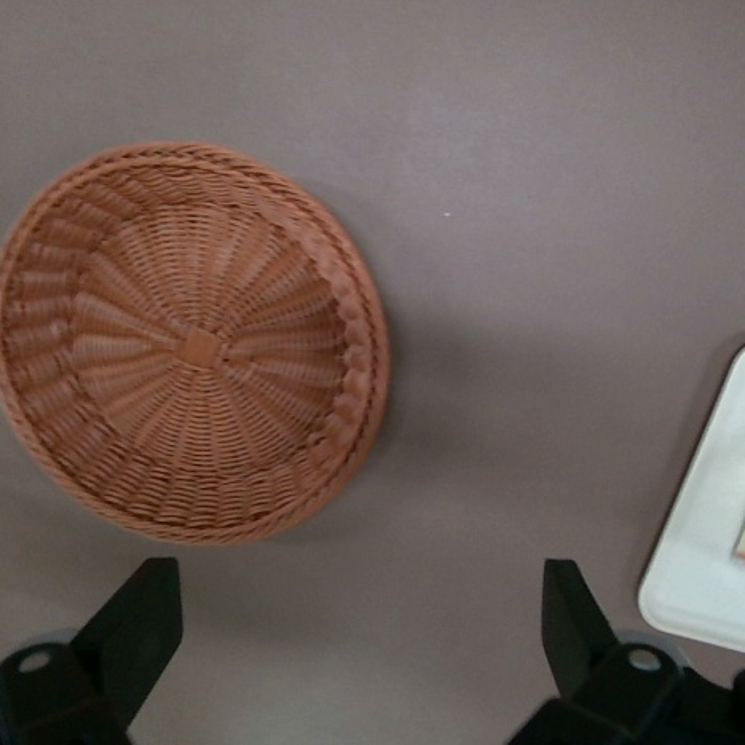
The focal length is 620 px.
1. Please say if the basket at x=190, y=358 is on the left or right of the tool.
Easy: left.
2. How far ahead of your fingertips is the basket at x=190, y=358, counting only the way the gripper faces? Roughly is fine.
Approximately 13 inches.
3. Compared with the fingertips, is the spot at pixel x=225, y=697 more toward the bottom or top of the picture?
The spot at pixel x=225, y=697 is nearer the bottom of the picture than the fingertips.
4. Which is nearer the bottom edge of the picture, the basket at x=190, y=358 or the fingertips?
The fingertips are nearer the bottom of the picture than the basket at x=190, y=358.
